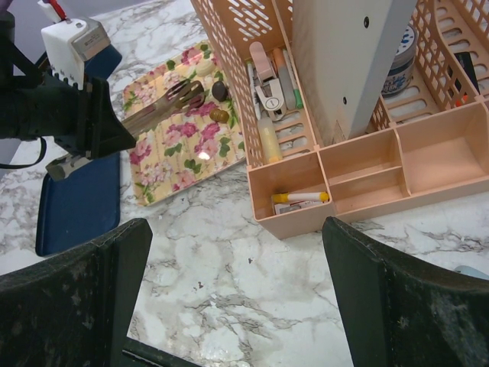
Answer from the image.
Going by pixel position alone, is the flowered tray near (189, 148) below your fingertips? no
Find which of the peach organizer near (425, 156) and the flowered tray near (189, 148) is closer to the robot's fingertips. the peach organizer
